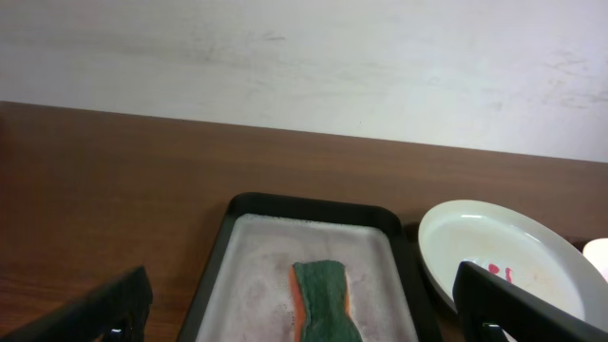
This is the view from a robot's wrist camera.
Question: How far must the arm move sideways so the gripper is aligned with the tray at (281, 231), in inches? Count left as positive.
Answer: +1

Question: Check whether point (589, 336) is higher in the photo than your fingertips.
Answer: no

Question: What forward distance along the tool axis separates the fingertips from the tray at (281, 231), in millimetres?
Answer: 208

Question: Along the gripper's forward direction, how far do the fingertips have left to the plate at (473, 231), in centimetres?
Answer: 24

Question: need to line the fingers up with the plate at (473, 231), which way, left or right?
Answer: right

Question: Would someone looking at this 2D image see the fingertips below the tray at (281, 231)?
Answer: yes

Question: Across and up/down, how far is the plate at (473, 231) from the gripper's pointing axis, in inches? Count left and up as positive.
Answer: -8, -6

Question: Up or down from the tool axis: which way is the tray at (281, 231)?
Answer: down

